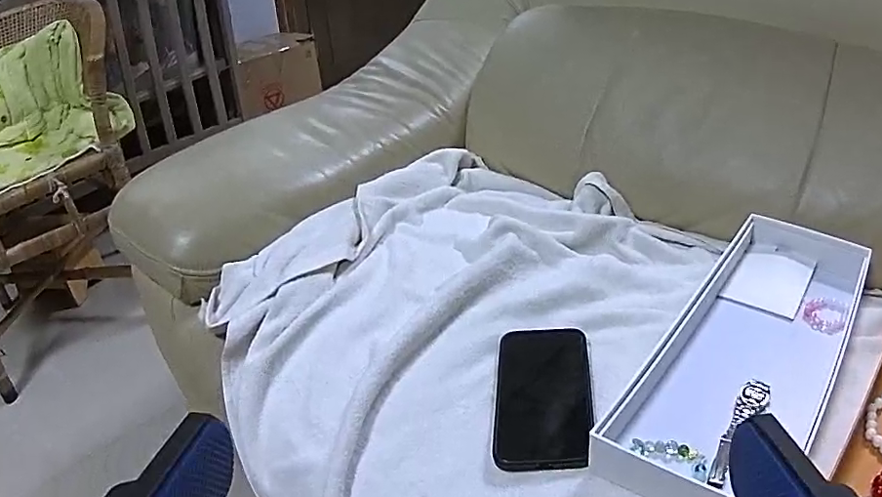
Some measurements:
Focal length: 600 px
depth from camera for the white box
(A) 44.7 cm
(B) 25.8 cm

(A)

depth from camera for the black phone
(A) 10.3 cm
(B) 21.3 cm
(C) 5.0 cm
(D) 44.3 cm

(D)

Is the black phone's width under 5 cm?
(A) Yes
(B) No

(B)

Who's farther from the camera here, the towel or the wicker chair?
(A) the towel
(B) the wicker chair

(B)

